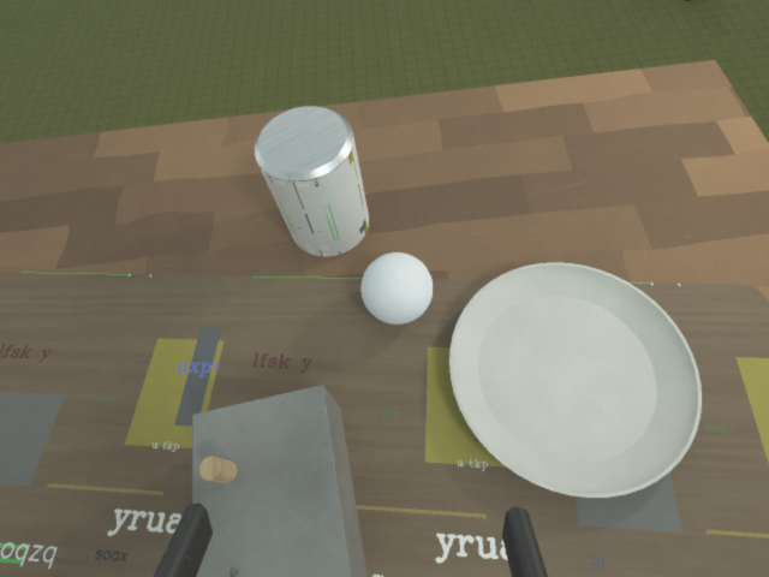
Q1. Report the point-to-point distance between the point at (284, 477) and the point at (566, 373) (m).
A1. 0.214

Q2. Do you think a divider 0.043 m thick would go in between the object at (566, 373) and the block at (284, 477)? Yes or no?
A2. yes

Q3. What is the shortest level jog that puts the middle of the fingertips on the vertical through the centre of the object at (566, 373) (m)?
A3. 0.162

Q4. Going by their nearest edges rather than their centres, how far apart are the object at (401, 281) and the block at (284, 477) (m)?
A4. 0.070

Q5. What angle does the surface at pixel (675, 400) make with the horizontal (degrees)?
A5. 33

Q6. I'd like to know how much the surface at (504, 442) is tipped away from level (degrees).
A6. 32

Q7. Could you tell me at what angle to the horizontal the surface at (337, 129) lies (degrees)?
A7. 0

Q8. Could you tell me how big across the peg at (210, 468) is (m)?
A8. 0.012

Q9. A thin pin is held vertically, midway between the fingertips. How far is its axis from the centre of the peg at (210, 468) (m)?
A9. 0.099

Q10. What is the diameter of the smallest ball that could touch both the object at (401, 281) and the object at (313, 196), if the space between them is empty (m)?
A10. 0.041

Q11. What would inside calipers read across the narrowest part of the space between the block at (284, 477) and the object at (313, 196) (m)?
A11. 0.135

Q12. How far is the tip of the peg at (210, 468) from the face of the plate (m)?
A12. 0.023

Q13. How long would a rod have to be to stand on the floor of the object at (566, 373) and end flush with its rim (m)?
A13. 0.015

